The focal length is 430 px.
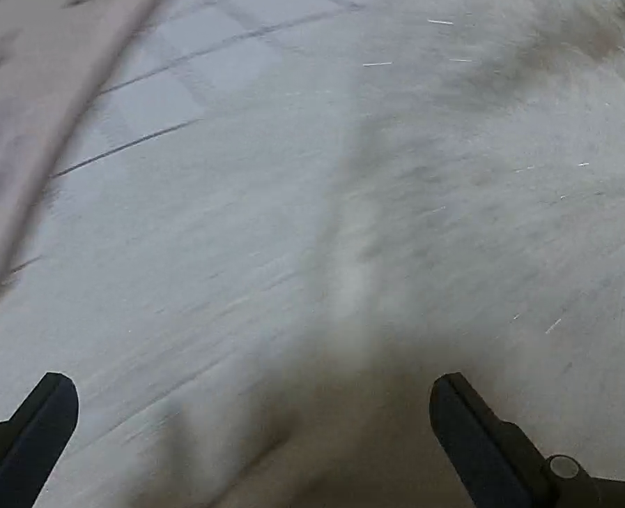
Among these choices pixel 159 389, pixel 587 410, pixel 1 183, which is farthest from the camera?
pixel 1 183

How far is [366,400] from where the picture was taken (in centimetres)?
17.5

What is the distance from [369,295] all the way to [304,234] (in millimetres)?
43

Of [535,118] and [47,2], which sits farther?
[47,2]

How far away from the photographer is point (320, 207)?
205 millimetres

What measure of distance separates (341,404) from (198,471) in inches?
2.95

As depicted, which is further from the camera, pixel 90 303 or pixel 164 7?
pixel 164 7

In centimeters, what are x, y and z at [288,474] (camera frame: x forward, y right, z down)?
(17.1, -0.8, 9.7)

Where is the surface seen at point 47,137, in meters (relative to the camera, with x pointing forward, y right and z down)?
(0.263, -0.194, -0.088)

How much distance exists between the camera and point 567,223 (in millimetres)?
180

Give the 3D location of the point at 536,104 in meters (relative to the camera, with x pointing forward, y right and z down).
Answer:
(0.199, 0.124, -0.079)

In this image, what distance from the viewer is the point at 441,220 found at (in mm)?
192

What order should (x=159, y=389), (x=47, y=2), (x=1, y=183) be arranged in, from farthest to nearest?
(x=47, y=2), (x=1, y=183), (x=159, y=389)

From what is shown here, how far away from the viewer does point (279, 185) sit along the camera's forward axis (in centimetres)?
21.3

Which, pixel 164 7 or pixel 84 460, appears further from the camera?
pixel 164 7

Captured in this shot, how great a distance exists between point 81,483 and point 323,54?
28.2cm

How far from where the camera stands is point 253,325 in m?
0.19

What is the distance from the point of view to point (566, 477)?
2.69 inches

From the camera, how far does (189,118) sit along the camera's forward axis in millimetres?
238

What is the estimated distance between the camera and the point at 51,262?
8.92 inches

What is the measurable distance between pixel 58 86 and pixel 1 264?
5.96 inches

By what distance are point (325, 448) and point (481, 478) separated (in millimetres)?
97

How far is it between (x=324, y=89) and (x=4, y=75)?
0.33 metres
